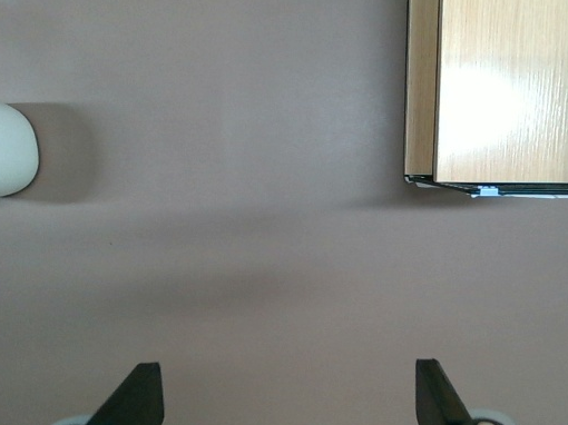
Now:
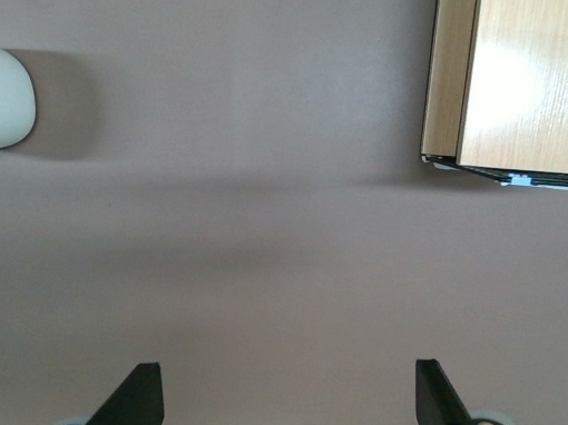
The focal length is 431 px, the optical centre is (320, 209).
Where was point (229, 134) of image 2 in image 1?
[222, 168]
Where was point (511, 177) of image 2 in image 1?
[480, 189]
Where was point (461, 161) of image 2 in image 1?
[438, 178]
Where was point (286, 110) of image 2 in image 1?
[274, 143]
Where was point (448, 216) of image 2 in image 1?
[435, 232]
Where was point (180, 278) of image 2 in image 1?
[182, 310]
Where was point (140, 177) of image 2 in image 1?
[139, 215]
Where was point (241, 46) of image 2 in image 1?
[227, 86]
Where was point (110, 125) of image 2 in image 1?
[109, 167]
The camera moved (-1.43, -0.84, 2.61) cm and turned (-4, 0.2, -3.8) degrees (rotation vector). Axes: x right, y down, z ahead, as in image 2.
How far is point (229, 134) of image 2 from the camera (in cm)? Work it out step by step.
Same point in image 1: (222, 168)
Lens distortion: small
Corrected for the turn = (222, 168) rotated by (4, -0.2, 3.8) degrees = (223, 131)
Disparity in x = 223 - 229 = -6 px, too small to triangulate
Depth by eye ≈ 57.2 cm
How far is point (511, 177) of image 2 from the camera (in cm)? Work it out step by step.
Same point in image 1: (480, 189)
Lens distortion: small
Corrected for the turn = (480, 189) rotated by (4, -0.2, 3.8) degrees = (481, 169)
Disparity in x = 481 - 511 = -30 px
Pixels from centre = 481 - 320 = 161 px
Depth = (focal length * move right - pixels from centre * move ahead) / disparity = (431 * (-1.43) - 161 * 2.61) / (-30) = (-616.33 - 420.21) / (-30) = -1036.54 / (-30) = 34.6 cm
